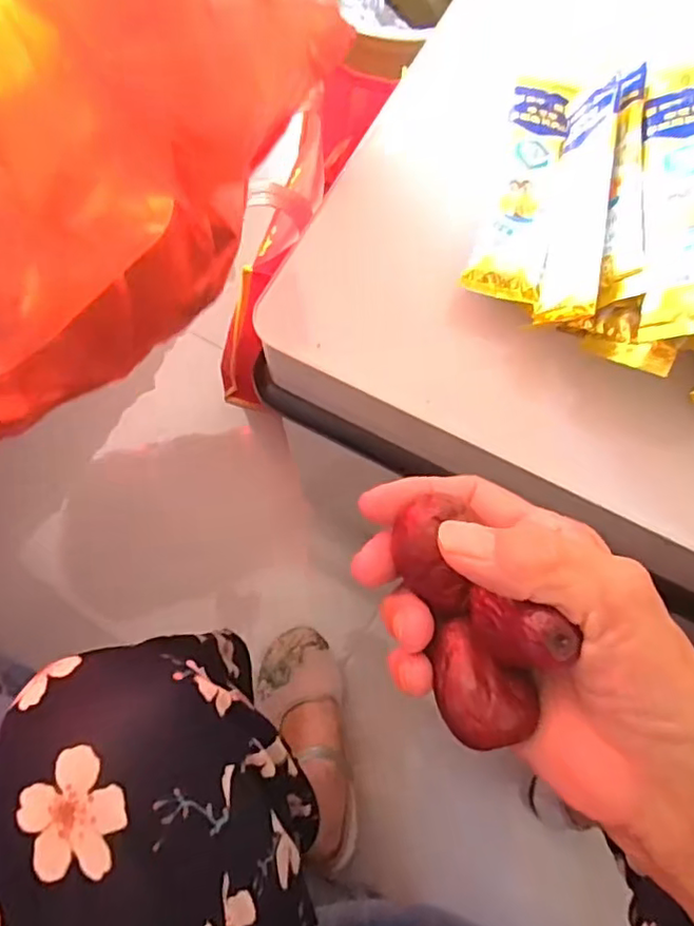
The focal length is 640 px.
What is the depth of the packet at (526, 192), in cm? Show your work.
Edges: (542, 79), (497, 299)
Physical size ≈ 13.0 cm
Size in pixels = √((542 - 497)² + (299 - 79)²) = 225 px
Depth = focal length × physical size / size in pixels = 640 × 13.0 / 225 = 37.0 cm
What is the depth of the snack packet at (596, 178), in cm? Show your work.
Edges: (622, 76), (583, 322)
Physical size ≈ 13.2 cm
Size in pixels = √((622 - 583)² + (322 - 76)²) = 249 px
Depth = focal length × physical size / size in pixels = 640 × 13.2 / 249 = 33.9 cm
